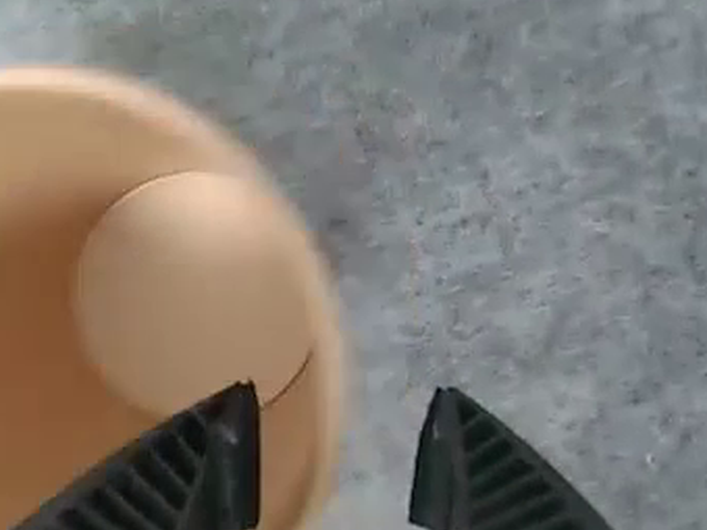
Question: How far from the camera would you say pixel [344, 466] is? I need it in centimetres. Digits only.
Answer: 20.0

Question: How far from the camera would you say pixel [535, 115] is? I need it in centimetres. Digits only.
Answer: 19.5

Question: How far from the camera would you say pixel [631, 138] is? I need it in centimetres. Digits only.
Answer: 19.3

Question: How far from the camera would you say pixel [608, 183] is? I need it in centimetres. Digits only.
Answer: 19.4

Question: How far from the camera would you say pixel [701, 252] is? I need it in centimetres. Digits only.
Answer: 19.3

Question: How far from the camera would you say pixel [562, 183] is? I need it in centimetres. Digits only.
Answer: 19.4

